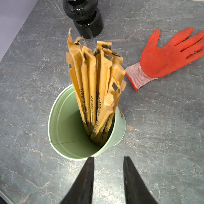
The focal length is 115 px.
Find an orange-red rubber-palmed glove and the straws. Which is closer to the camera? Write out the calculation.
Orange-red rubber-palmed glove: pixel (167, 56), depth: about 30.8 cm
Straws: pixel (95, 84), depth: about 13.2 cm
Depths: 13.2 < 30.8
Answer: straws
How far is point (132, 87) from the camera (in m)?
0.32
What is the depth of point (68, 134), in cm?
20.2
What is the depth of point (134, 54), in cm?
34.3
